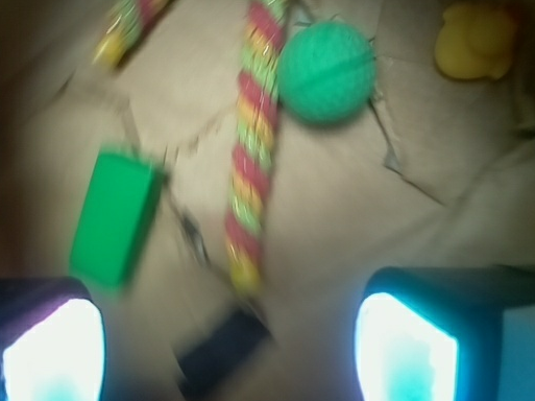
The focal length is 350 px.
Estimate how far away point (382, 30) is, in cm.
15.0
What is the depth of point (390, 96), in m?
0.152
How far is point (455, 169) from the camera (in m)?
0.149
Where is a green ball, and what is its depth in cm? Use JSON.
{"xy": [325, 73], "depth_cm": 12.6}
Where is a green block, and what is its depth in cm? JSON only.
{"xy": [115, 219], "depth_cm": 16.5}
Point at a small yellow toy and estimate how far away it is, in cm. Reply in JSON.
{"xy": [473, 39], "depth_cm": 13.3}
